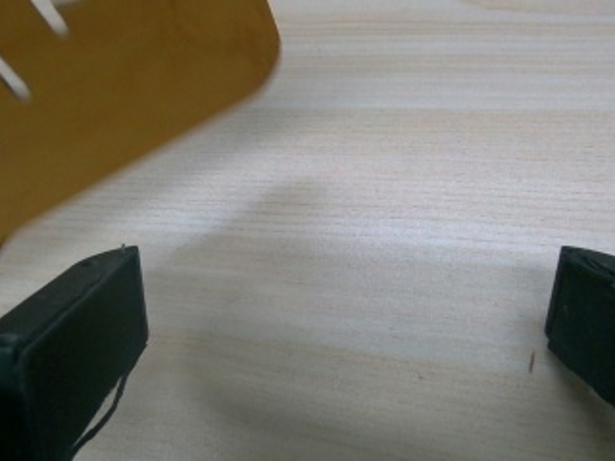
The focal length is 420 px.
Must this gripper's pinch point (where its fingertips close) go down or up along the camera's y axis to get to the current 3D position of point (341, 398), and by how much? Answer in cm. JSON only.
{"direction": "down", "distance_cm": 3.3}

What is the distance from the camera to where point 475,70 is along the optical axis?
0.145 meters

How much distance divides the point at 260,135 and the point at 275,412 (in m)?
0.089

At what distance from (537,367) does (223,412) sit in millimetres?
74

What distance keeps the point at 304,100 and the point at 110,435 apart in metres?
0.118

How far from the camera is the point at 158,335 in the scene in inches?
4.47

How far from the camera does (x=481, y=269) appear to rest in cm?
10.9

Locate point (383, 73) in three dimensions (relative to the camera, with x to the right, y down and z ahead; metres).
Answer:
(0.028, -0.057, 0.151)

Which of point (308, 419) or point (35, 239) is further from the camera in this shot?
point (35, 239)

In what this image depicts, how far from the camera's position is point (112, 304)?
2.68 inches

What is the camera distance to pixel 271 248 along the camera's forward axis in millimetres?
122

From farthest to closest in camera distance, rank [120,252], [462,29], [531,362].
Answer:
[462,29] > [531,362] > [120,252]

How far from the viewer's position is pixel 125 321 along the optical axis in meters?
0.073

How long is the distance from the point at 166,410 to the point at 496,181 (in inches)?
4.30

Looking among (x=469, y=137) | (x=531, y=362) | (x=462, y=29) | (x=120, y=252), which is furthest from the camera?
(x=462, y=29)

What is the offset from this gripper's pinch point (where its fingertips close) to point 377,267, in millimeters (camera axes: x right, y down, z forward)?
(10, 4, 1)

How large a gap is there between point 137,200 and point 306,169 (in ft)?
0.188

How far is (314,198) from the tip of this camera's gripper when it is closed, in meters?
0.024

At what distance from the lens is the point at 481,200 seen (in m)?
0.119

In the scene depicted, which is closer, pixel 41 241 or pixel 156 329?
pixel 156 329

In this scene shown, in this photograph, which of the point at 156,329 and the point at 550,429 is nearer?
the point at 550,429

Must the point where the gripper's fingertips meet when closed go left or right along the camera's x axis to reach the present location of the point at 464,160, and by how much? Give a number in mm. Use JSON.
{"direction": "right", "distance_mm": 39}

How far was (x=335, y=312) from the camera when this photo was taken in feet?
0.358

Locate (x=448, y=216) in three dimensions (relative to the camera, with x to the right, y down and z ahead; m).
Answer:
(0.040, -0.004, 0.118)

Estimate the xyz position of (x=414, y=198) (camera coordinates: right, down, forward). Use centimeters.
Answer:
(3.1, -0.9, 12.3)

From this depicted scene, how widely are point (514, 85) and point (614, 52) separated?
36mm

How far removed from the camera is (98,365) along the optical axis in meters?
0.066
